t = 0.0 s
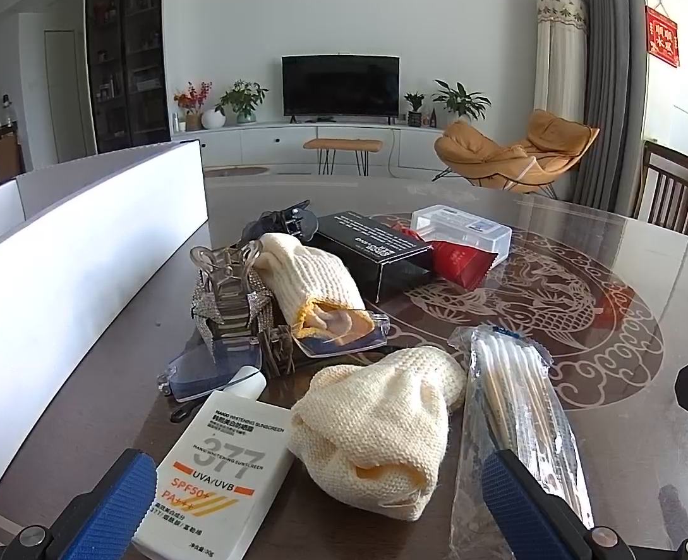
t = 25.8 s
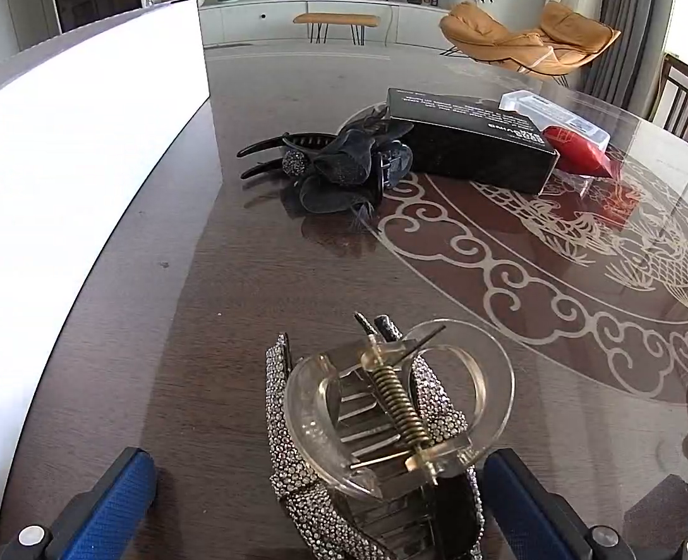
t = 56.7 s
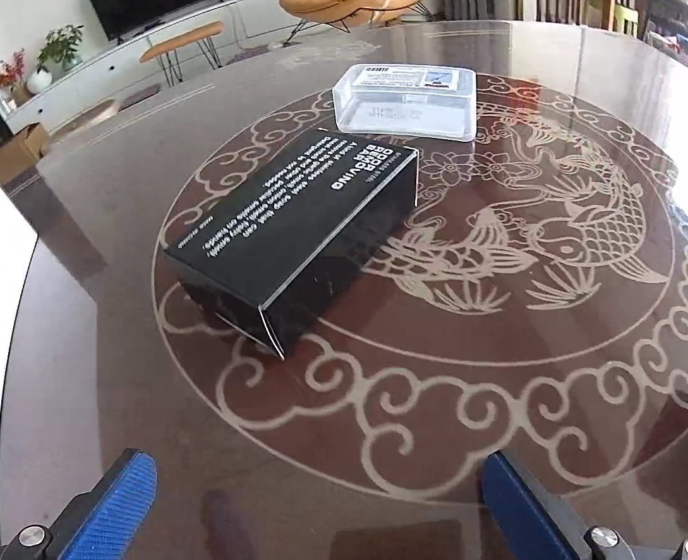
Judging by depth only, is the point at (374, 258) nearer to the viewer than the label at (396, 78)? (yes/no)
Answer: yes
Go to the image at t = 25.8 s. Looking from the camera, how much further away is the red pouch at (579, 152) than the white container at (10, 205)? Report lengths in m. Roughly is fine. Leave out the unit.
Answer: 0.12
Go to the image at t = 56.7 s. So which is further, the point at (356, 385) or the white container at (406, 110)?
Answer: white container at (406, 110)
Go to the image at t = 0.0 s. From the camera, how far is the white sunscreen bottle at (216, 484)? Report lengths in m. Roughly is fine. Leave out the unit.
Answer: 0.13
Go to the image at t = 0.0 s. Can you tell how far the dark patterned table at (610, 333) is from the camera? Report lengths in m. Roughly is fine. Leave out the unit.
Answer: 0.26
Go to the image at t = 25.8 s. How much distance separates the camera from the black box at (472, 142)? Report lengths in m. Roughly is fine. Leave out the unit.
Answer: 0.20
